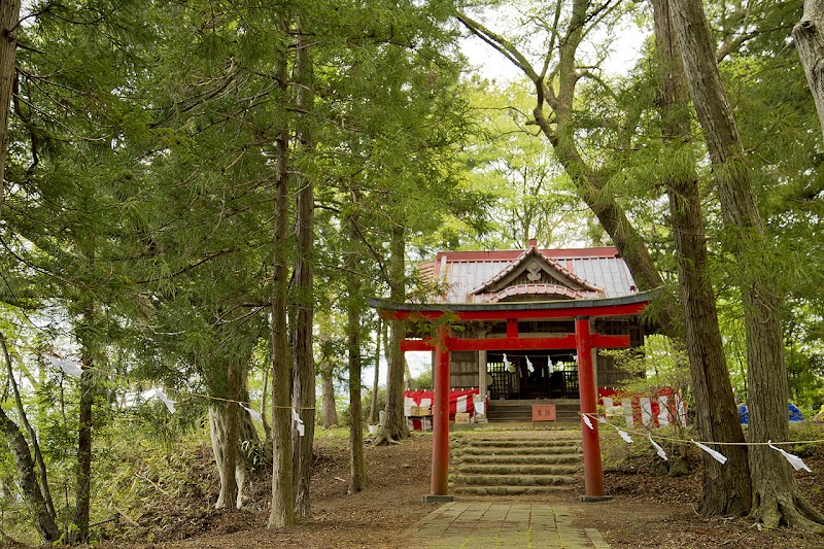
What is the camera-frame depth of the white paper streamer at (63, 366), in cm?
531.2
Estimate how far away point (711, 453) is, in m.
6.701
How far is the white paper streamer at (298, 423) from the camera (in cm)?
808.6
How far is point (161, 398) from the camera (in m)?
6.158
